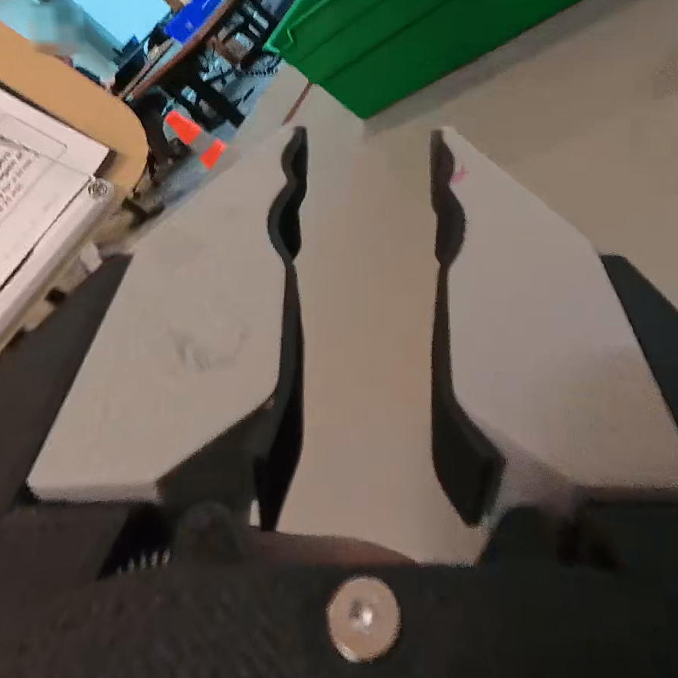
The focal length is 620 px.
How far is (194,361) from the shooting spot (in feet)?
0.26

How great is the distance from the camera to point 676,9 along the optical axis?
274 mm

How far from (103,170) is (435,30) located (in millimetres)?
260

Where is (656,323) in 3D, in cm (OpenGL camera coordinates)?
(4.3, 0.3, -8.2)

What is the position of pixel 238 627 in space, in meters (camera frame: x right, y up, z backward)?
(-0.008, -0.022, -0.057)

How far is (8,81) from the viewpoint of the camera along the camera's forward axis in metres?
0.42

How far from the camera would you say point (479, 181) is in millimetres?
106

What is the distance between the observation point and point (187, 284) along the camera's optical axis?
9.0 cm

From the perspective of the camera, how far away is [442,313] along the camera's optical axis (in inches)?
3.52

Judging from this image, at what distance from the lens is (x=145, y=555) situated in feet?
0.24

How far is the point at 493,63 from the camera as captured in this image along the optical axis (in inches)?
15.17

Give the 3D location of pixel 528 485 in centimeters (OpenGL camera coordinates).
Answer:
(2.1, -1.5, -7.1)

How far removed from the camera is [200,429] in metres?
0.07
